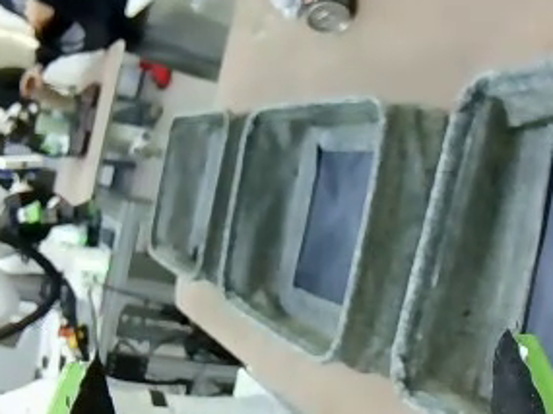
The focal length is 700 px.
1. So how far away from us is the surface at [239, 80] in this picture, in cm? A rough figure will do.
112 cm
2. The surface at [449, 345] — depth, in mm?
471 mm
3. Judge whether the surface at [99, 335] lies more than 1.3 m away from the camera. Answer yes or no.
yes
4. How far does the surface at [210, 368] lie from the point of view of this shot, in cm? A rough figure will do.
267 cm
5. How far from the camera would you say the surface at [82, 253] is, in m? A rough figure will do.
2.50 m
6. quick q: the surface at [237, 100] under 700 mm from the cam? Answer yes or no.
no
